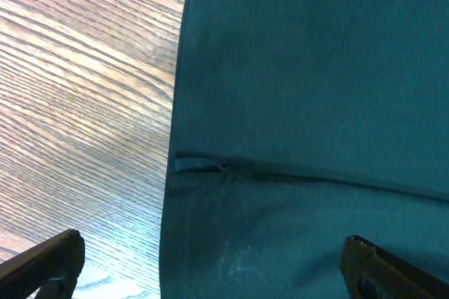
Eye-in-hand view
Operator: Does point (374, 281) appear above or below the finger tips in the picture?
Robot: below
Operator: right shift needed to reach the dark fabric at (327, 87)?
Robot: yes
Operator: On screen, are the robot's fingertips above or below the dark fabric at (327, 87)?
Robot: below
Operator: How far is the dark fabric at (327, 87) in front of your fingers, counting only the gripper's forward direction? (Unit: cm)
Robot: roughly 11.7 cm
